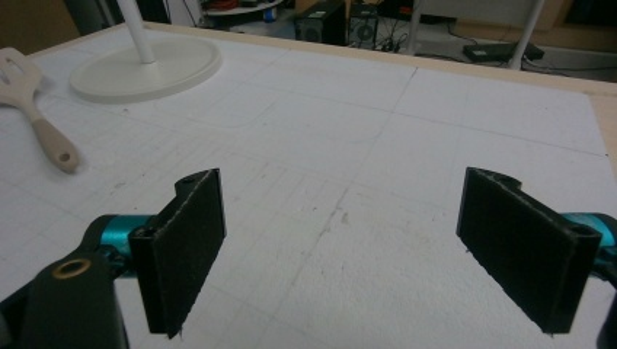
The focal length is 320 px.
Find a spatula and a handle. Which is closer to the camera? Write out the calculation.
Spatula: pixel (19, 73), depth: about 45.4 cm
Handle: pixel (58, 149), depth: about 29.6 cm
Compare the depths: 29.6 < 45.4
Answer: handle
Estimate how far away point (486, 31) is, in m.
2.172
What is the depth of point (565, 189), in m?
0.251
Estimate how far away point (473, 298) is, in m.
0.188
